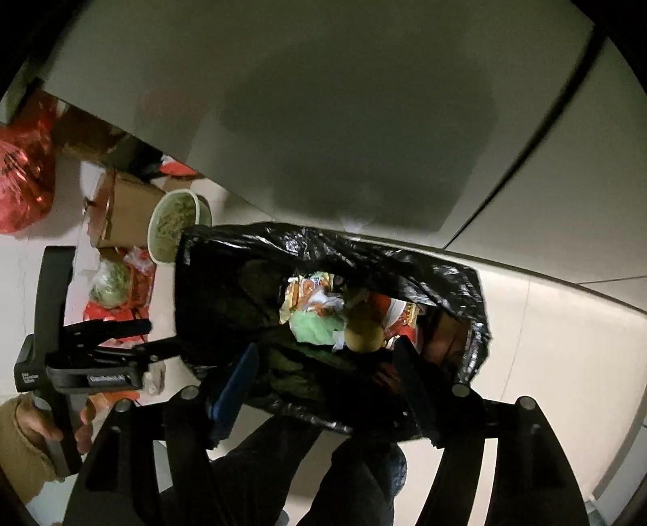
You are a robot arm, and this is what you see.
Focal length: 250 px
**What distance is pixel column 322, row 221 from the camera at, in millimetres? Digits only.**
566

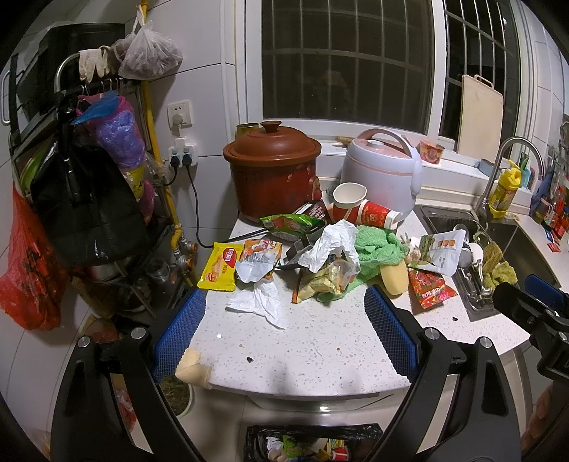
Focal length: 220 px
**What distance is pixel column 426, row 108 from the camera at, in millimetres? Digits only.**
593

